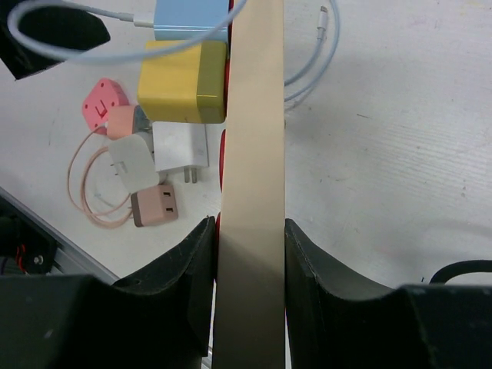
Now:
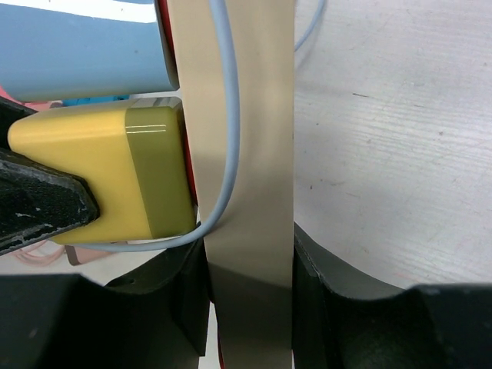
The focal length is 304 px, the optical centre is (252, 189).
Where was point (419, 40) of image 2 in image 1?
[407, 80]
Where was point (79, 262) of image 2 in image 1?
[142, 224]
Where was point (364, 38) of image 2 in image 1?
[368, 75]
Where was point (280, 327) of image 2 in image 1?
moved
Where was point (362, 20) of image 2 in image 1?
[368, 62]
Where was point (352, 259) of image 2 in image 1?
[347, 236]
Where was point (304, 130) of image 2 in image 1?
[320, 138]
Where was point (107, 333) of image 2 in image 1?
on the gripper
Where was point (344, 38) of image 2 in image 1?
[354, 74]
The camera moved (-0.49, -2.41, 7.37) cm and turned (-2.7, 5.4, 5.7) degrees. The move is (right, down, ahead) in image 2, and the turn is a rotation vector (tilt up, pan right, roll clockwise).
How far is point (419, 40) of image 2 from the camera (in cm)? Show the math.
Match in image 1: (407, 80)
Lens distortion: small
With the camera's turn undone = (407, 80) rotated by (2.7, -5.4, -5.7) degrees = (363, 55)
Disparity in x = 363 - 419 = -56 px
Pixels from centre = 363 - 252 = 111 px
Depth = (focal length * move right - pixels from centre * move ahead) / disparity = (304 * (-0.49) - 111 * 7.37) / (-56) = (-148.96 - 818.07) / (-56) = -967.03 / (-56) = 17.3 cm
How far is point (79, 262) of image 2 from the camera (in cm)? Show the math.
Match in image 1: (142, 224)
Lens distortion: small
With the camera's turn undone = (142, 224) rotated by (2.7, -5.4, -5.7) degrees = (113, 223)
Disparity in y = 223 - 262 = -39 px
Pixels from centre = 223 - 189 = 34 px
Depth = (focal length * move down - pixels from centre * move ahead) / disparity = (304 * (-2.41) - 34 * 7.37) / (-39) = (-732.64 - 250.58) / (-39) = -983.22 / (-39) = 25.2 cm
